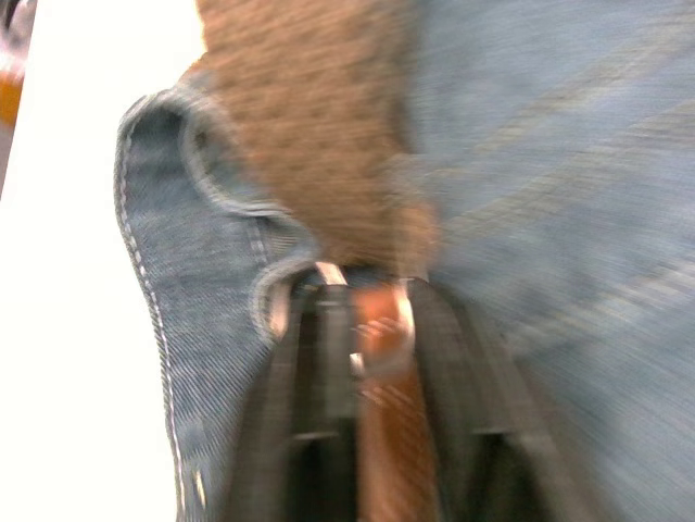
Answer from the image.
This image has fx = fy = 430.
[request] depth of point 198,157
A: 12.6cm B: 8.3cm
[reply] A
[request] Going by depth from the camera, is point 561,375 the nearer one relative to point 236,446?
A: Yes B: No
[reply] B
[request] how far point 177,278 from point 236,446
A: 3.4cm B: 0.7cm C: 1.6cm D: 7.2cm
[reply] D
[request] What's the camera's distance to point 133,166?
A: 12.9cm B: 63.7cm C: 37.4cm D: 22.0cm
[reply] A
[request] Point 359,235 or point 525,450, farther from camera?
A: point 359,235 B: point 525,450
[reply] A
